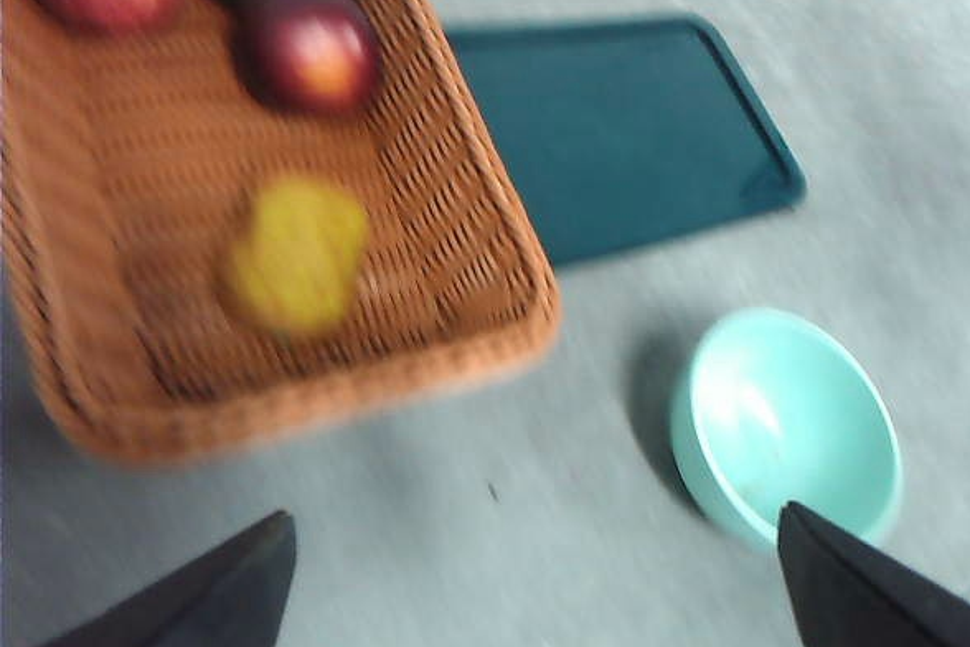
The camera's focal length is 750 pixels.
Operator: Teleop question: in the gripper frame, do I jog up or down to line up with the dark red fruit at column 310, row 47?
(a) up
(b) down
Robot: a
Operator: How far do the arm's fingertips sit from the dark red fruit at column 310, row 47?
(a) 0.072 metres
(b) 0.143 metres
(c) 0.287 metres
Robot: c
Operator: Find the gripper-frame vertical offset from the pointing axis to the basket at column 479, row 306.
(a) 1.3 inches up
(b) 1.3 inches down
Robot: b
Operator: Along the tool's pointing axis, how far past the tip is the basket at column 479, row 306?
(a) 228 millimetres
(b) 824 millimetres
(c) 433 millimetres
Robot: a
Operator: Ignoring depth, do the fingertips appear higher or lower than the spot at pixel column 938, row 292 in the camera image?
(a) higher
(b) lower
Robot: b
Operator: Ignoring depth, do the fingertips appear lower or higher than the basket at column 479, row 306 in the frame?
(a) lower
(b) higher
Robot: a
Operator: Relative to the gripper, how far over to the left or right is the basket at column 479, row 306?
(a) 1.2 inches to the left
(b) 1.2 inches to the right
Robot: a
